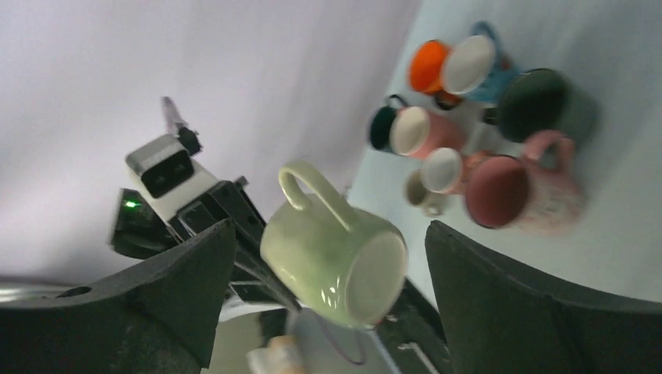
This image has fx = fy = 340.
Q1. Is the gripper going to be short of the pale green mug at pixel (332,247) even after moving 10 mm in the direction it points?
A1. yes

